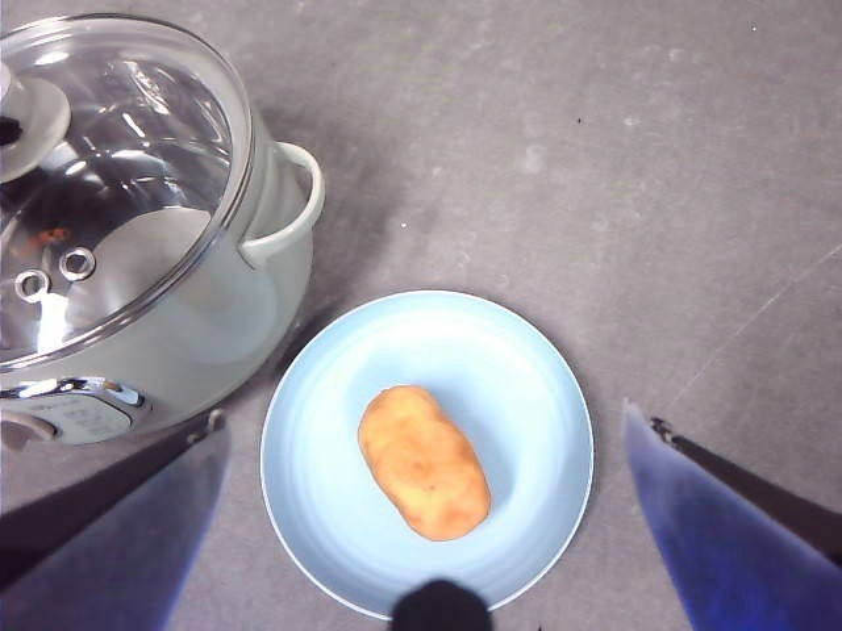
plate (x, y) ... (526, 381)
